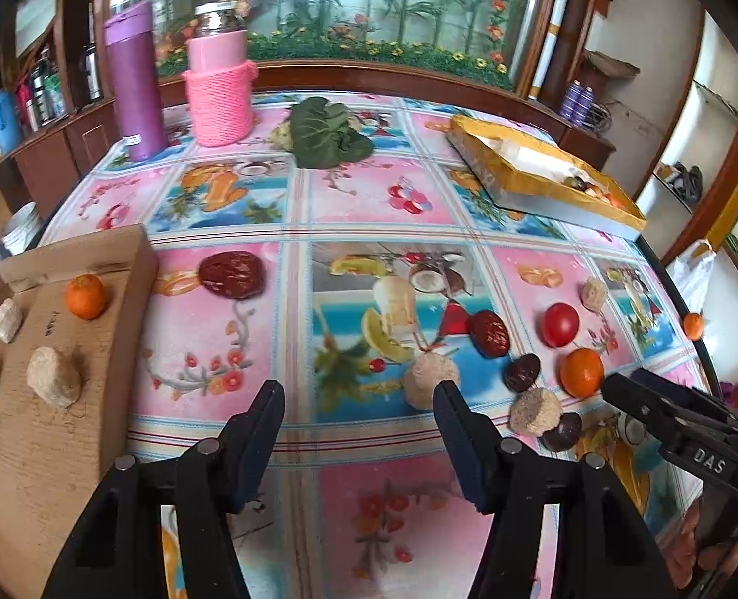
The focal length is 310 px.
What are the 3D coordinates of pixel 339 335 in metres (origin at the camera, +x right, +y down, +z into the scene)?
(-0.017, 0.020, 0.172)

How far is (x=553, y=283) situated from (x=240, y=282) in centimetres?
24.3

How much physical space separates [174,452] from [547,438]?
19.8 cm

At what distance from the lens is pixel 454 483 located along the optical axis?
0.128 m

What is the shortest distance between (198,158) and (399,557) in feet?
1.305

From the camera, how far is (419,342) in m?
0.177

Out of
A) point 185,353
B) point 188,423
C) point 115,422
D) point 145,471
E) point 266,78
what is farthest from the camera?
point 266,78

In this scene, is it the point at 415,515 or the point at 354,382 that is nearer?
the point at 415,515

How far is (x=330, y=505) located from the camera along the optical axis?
0.115 m

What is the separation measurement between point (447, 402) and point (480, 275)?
0.147 meters

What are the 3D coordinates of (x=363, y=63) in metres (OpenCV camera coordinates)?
(-0.011, -0.906, 0.905)

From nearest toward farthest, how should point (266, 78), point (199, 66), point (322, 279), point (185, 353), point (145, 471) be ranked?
1. point (145, 471)
2. point (185, 353)
3. point (322, 279)
4. point (199, 66)
5. point (266, 78)

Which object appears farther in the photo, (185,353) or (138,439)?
(185,353)

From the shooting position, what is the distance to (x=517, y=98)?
102.8cm

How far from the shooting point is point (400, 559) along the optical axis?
10.1 centimetres

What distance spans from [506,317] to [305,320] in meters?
0.135

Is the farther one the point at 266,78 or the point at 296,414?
the point at 266,78

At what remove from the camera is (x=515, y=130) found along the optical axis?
14.98 inches

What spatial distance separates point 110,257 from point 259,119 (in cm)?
30.3

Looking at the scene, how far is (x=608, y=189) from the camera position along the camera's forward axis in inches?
14.65

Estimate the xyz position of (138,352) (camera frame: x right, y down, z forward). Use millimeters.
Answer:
(-139, 31, 143)

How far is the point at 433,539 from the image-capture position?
0.108 metres

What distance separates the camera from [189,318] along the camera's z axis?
0.164 metres
